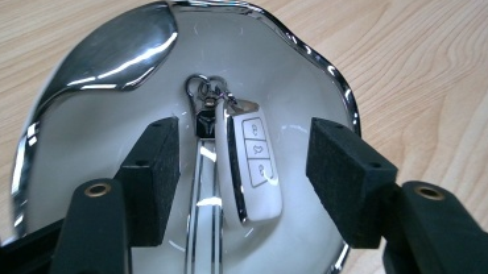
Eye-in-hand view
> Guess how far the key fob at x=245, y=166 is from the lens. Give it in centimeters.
roughly 13.7 centimeters
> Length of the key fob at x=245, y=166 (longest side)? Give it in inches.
roughly 2.4 inches
